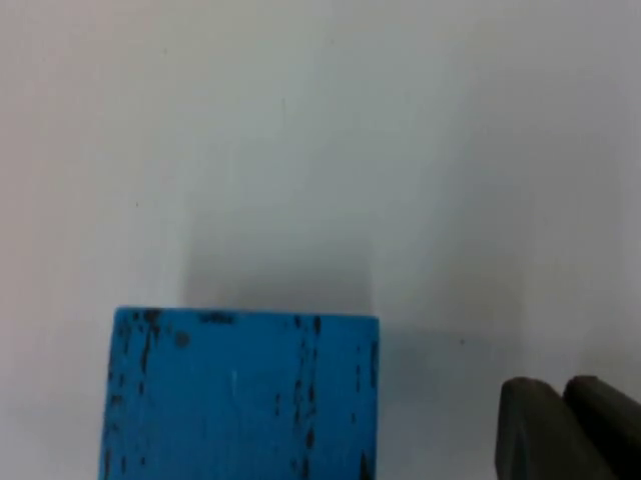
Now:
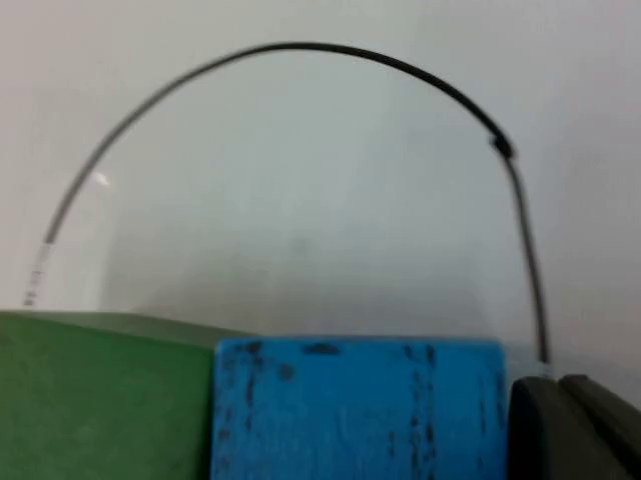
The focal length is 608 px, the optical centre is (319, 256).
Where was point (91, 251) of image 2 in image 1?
out of view
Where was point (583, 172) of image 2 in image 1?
[44, 185]
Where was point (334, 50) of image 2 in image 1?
out of view
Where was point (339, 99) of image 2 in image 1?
out of view
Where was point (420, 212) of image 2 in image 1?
out of view
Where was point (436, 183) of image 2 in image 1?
out of view
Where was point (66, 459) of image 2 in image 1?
out of view
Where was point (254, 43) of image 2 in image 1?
out of view
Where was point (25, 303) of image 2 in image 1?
out of view
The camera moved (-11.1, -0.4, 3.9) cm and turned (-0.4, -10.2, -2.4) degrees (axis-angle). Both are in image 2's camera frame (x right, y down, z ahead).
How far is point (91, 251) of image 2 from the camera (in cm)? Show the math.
Same point in image 1: out of view, so can't triangulate
Depth by eye: about 18.2 cm
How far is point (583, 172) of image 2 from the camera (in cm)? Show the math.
Same point in image 1: (44, 185)
Lens distortion: small
With the camera's turn undone = (44, 185) rotated by (0.4, 10.2, 2.4) degrees = (169, 176)
Parallax in x = 169 - 583 = -414 px
Pixels from centre = 169 - 319 = -150 px
Depth = (focal length * move right - pixels from centre * move ahead) / parallax = (608 * (-11.1) - (-150) * 3.9) / (-414) = (-6748.8 - (-585)) / (-414) = -6163.8 / (-414) = 14.9 cm
